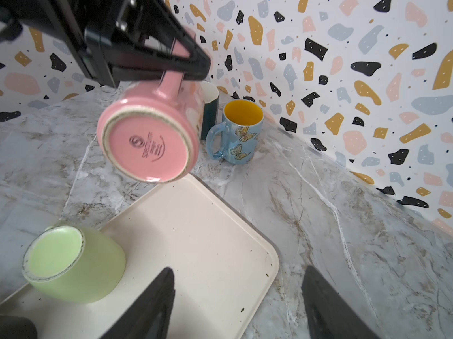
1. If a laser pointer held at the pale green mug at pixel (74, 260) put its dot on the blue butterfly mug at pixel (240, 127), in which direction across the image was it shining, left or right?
right
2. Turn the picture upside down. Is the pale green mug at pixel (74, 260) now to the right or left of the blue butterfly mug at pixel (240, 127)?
right
